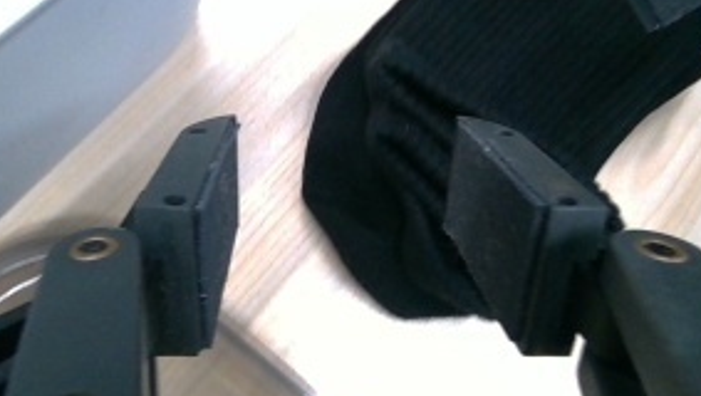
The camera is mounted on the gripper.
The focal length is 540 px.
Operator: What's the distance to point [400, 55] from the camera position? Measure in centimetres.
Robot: 17.0
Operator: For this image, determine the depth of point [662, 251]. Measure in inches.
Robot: 2.6
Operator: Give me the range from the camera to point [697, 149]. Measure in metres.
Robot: 0.205
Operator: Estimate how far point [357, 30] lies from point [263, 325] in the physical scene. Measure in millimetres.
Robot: 98
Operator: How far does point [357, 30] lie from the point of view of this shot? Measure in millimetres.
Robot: 176
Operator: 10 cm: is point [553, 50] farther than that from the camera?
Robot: yes
